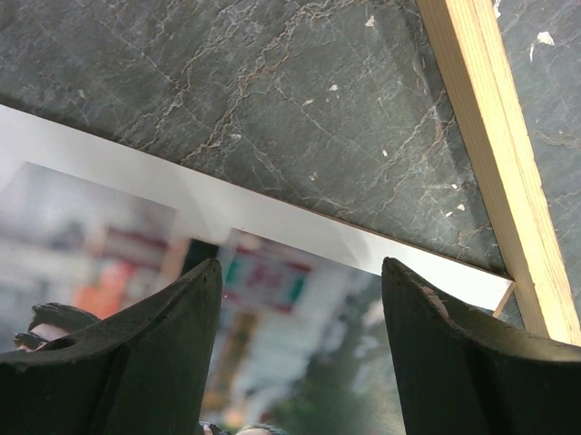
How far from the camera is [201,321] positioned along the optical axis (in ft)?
0.392

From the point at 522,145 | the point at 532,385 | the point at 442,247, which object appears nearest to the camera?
the point at 532,385

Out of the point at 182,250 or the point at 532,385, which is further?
the point at 182,250

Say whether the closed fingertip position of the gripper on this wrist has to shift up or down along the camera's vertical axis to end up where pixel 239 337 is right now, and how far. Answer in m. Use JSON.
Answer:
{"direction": "down", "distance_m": 0.034}

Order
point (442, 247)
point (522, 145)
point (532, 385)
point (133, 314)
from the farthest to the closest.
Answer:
point (442, 247) > point (522, 145) > point (133, 314) > point (532, 385)

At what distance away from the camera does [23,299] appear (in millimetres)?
158

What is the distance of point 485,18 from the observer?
0.124m

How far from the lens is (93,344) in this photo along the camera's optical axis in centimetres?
7.4

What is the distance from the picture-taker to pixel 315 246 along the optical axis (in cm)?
16.2

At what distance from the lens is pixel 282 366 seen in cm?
17.9

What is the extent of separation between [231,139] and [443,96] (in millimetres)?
84

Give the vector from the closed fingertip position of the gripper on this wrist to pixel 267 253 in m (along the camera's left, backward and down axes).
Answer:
(0.013, -0.012, -0.004)

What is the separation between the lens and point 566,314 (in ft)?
0.538

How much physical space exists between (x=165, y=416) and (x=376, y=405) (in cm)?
13.3

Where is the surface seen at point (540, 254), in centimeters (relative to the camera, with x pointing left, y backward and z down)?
(-10.1, -15.4, 1.5)

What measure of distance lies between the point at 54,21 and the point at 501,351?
0.158m

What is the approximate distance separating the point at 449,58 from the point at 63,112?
0.138 metres

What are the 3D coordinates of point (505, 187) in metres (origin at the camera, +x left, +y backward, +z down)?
(-0.080, -0.143, -0.011)

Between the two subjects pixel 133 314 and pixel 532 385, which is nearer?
pixel 532 385

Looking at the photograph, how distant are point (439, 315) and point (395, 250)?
0.079m

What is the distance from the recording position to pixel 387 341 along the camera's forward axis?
0.180 m

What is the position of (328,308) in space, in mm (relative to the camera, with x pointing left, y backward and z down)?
(-17, -172, 40)

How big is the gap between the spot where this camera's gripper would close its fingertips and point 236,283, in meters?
0.031

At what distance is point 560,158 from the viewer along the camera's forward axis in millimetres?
164

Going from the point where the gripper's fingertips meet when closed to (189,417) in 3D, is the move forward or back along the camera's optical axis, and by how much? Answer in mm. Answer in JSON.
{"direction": "back", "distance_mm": 41}

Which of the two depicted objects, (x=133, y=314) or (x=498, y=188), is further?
(x=498, y=188)

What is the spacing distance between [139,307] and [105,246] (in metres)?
0.066
